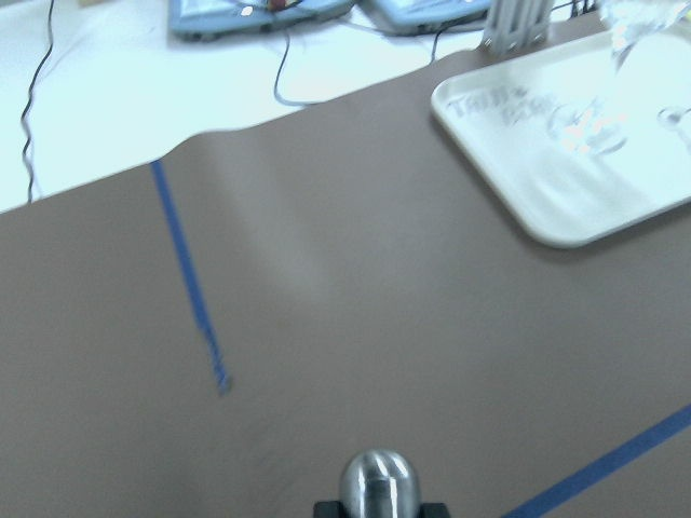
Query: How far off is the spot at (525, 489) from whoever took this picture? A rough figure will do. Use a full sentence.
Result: From the lens, the spot at (525, 489) is about 29 cm away.
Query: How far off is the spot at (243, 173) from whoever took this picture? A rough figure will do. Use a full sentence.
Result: From the lens, the spot at (243, 173) is about 46 cm away.
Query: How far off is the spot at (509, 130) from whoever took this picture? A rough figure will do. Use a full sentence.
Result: From the lens, the spot at (509, 130) is about 47 cm away.
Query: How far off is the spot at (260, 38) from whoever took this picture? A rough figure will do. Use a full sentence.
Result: From the lens, the spot at (260, 38) is about 79 cm away.
